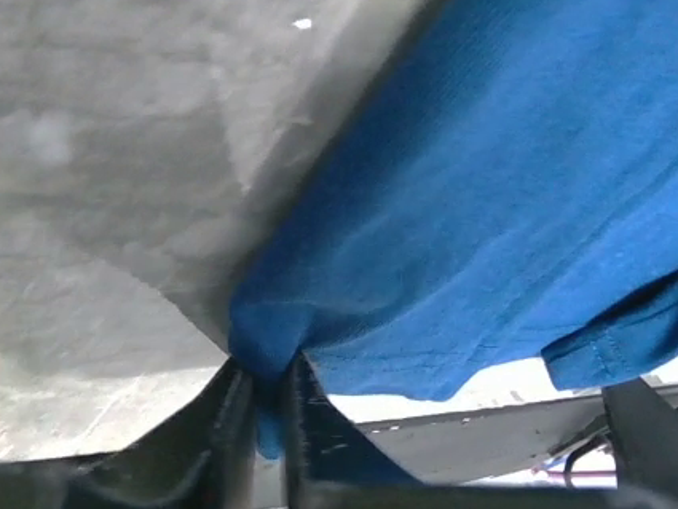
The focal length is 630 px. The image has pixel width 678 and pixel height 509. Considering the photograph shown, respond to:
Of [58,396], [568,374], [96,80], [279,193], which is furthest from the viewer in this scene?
[568,374]

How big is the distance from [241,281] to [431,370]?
0.272 feet

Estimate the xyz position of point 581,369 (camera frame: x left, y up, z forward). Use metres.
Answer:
(-0.087, -0.041, 0.228)

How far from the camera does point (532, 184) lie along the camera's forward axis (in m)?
0.125

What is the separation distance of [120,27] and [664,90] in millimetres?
96

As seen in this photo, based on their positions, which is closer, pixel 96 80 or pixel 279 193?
pixel 96 80

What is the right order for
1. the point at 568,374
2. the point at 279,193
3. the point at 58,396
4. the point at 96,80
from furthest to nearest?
the point at 568,374
the point at 58,396
the point at 279,193
the point at 96,80

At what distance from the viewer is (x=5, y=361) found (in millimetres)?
111

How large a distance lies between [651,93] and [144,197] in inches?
3.57

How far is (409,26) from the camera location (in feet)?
0.283

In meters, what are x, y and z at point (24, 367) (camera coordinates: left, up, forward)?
(0.061, -0.022, 0.116)

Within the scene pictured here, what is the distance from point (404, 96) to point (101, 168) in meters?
0.044

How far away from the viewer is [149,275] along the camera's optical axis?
0.108 meters

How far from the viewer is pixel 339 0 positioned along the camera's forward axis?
78 millimetres

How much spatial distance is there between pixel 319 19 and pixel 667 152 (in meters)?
0.088

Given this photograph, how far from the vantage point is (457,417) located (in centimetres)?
28.5

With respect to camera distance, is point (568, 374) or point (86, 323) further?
point (568, 374)

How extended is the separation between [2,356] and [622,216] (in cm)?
13.4

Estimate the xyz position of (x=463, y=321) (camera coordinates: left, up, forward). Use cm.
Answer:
(-3.3, -1.8, 16.7)

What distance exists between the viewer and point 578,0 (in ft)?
0.287

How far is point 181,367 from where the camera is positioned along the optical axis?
0.461 ft

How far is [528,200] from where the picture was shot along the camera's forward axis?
5.11 inches
